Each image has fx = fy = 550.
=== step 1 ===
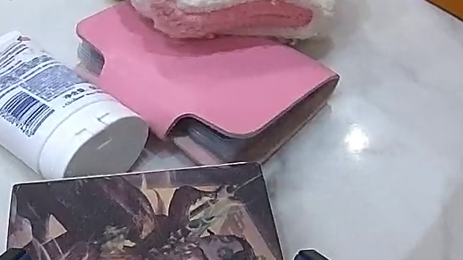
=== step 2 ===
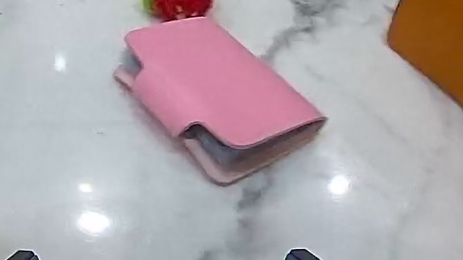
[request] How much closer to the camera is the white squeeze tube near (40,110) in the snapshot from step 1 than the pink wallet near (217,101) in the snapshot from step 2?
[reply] 0.063 meters
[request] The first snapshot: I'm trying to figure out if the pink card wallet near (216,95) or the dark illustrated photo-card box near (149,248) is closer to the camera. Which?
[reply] the dark illustrated photo-card box
